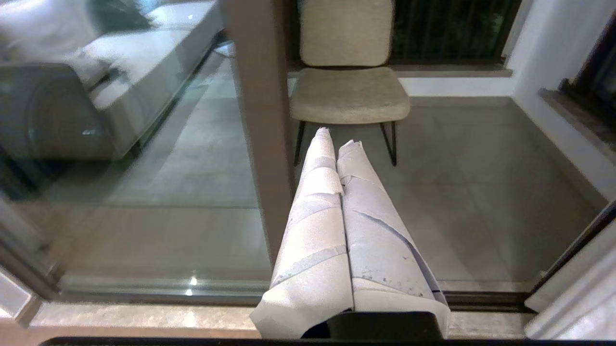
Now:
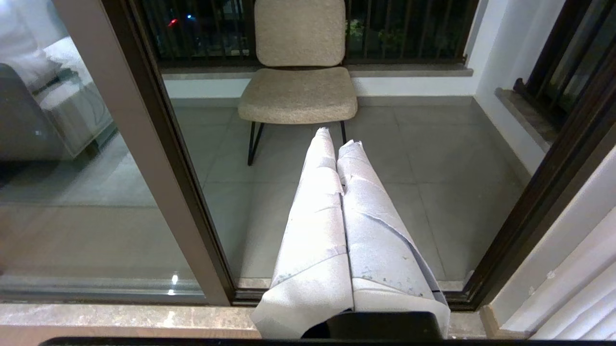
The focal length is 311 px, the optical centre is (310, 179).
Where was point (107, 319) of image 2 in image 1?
[177, 320]
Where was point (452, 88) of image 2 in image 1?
[489, 89]
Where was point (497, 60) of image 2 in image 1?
[540, 61]
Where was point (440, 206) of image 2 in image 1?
[493, 207]
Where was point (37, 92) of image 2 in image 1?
[89, 90]
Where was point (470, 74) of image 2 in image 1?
[509, 74]
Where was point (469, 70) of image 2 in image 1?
[508, 71]
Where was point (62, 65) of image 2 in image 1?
[111, 64]
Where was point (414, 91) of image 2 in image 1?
[450, 91]
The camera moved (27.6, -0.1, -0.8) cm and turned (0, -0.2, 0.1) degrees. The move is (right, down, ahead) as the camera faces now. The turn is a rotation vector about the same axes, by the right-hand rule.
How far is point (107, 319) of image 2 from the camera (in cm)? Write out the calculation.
Match in image 1: (177, 320)
Lens distortion: small
With the camera's turn undone = (177, 320) rotated by (0, 0.2, -0.1) degrees = (179, 320)
Shift in x = 179 - 107 = 72 px
Pixels from centre = 179 - 310 = -131 px
Depth = (focal length * move right - pixels from centre * move ahead) / shift = (311 * 27.6 - (-131) * (-0.8)) / 72 = (8583.6 - 104.8) / 72 = 8478.8 / 72 = 117.8 cm
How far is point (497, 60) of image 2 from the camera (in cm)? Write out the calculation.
Match in image 1: (540, 61)
Lens distortion: small
With the camera's turn undone = (540, 61) rotated by (0, 0.2, -0.1) degrees = (541, 60)
Shift in x = 541 - 497 = 44 px
Pixels from centre = 541 - 310 = 231 px
Depth = (focal length * move right - pixels from centre * move ahead) / shift = (311 * 27.6 - 231 * (-0.8)) / 44 = (8583.6 - (-184.8)) / 44 = 8768.4 / 44 = 199.3 cm
